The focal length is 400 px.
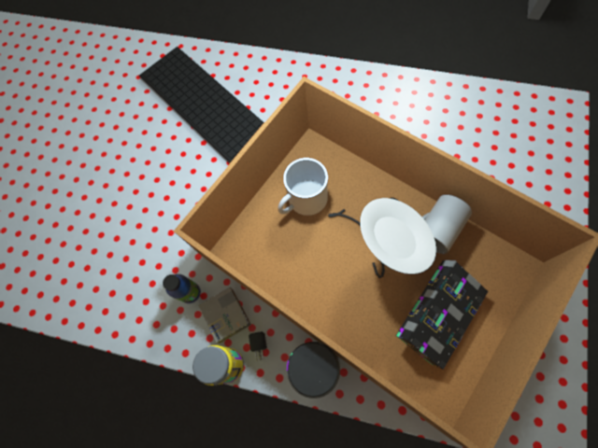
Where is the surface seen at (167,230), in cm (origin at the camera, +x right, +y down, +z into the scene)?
(-29.5, 1.4, 89.5)

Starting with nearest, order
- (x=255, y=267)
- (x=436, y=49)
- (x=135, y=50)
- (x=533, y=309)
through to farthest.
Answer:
(x=533, y=309) < (x=255, y=267) < (x=135, y=50) < (x=436, y=49)

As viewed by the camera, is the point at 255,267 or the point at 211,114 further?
the point at 211,114

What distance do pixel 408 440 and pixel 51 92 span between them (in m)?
1.524

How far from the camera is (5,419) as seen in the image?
1.476 meters

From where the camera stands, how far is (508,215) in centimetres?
74.6

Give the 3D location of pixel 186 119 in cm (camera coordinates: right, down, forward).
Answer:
(-27.6, -25.8, 97.7)

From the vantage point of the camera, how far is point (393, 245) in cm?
71.5

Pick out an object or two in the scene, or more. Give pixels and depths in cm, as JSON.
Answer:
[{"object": "box", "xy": [224, 315], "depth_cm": 79.1}, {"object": "mug", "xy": [447, 221], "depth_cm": 75.5}, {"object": "jar", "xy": [313, 370], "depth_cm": 64.1}, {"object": "charger", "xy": [258, 343], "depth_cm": 76.3}]

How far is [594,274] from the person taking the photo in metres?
1.496

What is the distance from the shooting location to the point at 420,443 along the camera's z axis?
53.14 inches

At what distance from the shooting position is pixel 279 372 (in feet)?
2.541

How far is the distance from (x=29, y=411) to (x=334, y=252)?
1401 mm

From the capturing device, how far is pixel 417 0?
2016 mm

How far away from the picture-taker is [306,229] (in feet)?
2.847

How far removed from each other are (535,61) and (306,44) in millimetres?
1076

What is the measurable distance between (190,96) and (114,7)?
1.613 meters

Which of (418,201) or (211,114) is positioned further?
(211,114)
